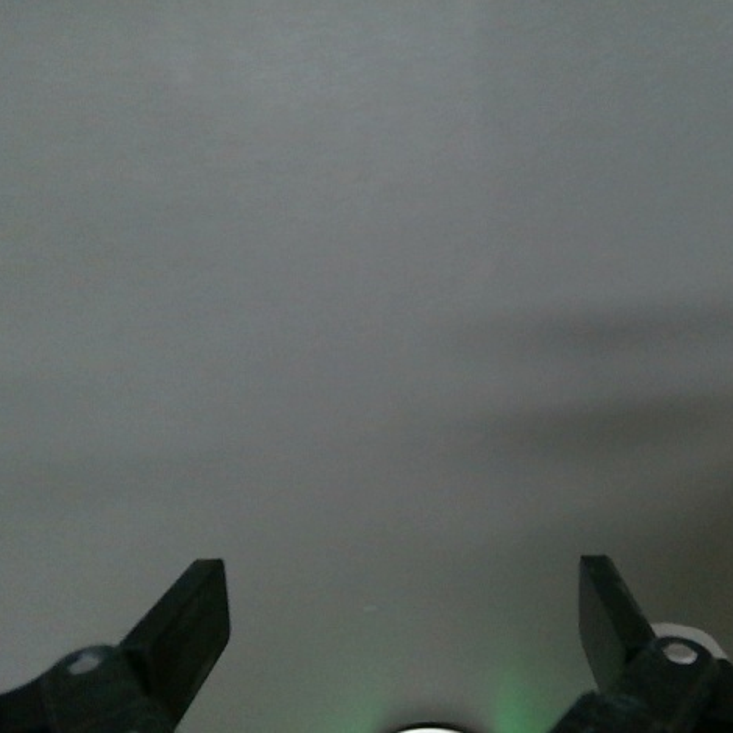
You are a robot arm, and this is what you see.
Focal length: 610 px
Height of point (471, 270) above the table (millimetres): 0
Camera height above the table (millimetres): 468
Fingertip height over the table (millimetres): 330
